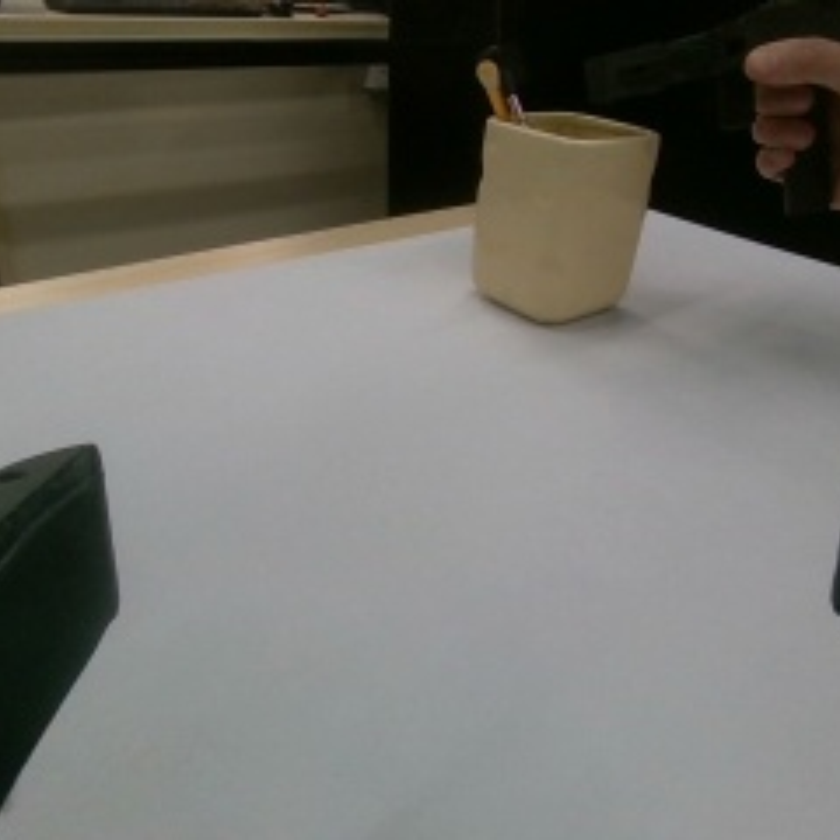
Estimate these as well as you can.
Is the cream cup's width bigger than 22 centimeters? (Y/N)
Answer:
N
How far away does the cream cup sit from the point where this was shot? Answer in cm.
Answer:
42.7
